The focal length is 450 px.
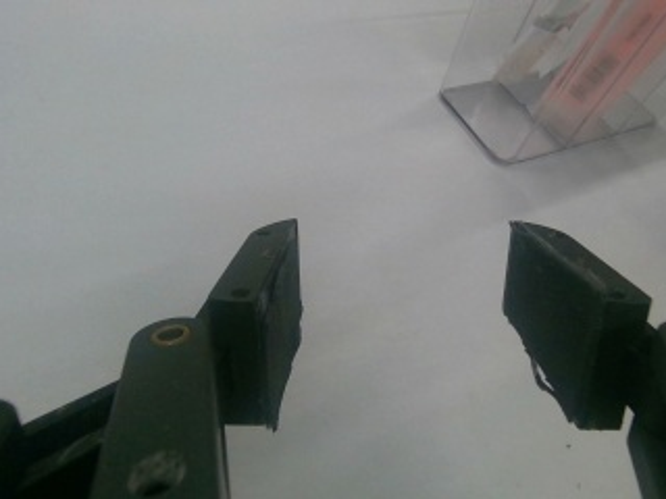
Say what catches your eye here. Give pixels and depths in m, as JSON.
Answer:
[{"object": "orange marker", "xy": [608, 57], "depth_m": 0.172}]

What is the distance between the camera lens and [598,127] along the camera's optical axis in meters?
0.221

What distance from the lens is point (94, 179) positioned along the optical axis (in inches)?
6.90

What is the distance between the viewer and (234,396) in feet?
0.247

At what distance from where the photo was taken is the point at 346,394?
0.141 m

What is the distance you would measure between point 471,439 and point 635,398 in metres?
0.080

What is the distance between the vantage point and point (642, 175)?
8.86 inches

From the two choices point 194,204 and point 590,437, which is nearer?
point 590,437

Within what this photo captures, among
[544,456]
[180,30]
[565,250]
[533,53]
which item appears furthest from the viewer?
[180,30]

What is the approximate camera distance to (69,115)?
193 millimetres

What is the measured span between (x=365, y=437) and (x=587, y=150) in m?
0.190

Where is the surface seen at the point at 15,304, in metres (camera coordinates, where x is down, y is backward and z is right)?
(0.017, -0.144, -0.098)

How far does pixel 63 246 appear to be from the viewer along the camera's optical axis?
15.8 cm

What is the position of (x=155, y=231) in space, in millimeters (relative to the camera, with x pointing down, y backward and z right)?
(-6, -166, -64)

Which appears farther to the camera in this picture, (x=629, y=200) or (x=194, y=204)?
(x=629, y=200)

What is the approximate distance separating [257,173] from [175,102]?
0.180 ft

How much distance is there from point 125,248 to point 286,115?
9.5 cm

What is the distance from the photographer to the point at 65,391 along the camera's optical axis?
0.431 feet
